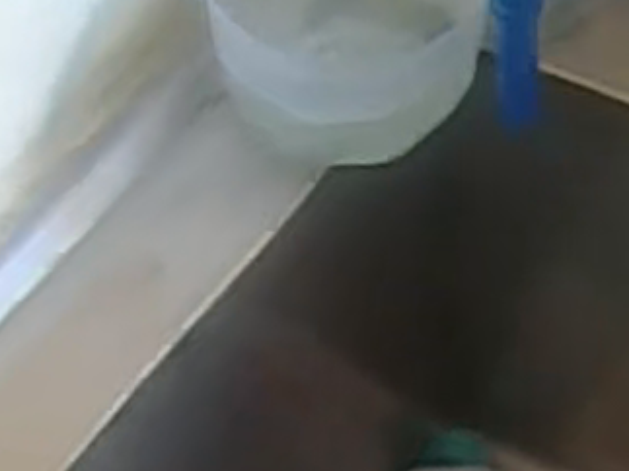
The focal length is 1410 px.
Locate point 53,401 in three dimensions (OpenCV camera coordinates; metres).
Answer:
(-0.109, 0.069, 0.605)

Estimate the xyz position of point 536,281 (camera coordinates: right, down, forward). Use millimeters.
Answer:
(145, 30, 919)

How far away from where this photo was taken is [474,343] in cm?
96.3

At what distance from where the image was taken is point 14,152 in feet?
2.182

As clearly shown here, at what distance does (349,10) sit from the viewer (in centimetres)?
74.4

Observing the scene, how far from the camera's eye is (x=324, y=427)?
96.0 centimetres

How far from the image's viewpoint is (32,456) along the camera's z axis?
589mm

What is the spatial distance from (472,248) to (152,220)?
0.290m

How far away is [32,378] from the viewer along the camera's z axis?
0.615 m

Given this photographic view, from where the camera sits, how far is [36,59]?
656mm

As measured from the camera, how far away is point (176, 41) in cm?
73.7

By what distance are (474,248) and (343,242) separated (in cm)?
9.3

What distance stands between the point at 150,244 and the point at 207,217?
0.102 feet

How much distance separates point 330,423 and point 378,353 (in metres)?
0.060

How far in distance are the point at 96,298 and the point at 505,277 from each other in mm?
356

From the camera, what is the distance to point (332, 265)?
855mm

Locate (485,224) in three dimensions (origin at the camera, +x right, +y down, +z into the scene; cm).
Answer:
(10.5, -0.7, 85.8)
